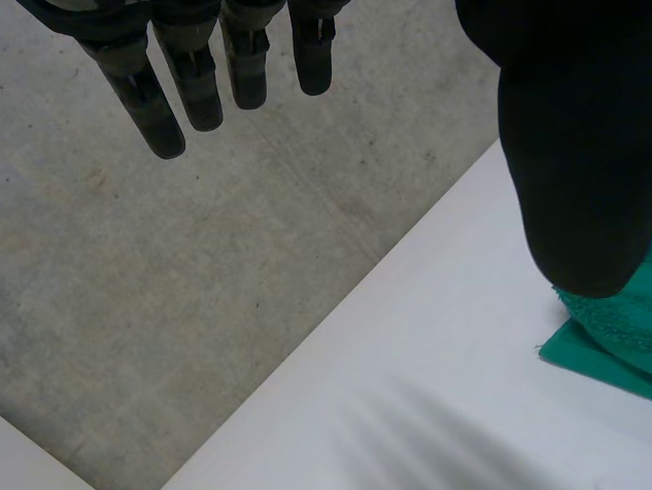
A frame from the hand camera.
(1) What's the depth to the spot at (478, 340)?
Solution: 14 inches
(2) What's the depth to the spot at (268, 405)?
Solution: 23 inches
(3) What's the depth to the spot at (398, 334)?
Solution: 19 inches
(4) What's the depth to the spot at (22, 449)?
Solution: 21 inches
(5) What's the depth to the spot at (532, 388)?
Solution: 11 inches
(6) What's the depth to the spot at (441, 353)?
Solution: 15 inches
